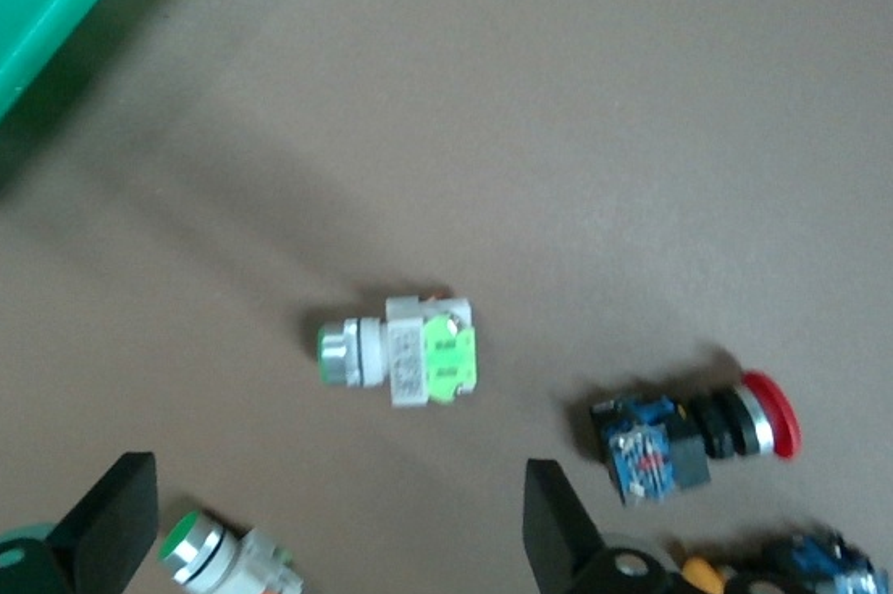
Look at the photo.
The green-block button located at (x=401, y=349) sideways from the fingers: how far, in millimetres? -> 18 millimetres to the right.
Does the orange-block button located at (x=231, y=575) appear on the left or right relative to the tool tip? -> Left, no doubt.
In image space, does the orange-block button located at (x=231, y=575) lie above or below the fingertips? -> In the 2D image, the orange-block button located at (x=231, y=575) is below the fingertips.
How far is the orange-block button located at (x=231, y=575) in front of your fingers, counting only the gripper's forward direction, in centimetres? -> It's 10.0 centimetres.
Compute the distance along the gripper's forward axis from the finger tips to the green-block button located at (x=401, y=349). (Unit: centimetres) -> 8.1 centimetres ahead.
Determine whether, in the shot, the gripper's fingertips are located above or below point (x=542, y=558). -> The gripper's fingertips appear above point (x=542, y=558) in the shot.
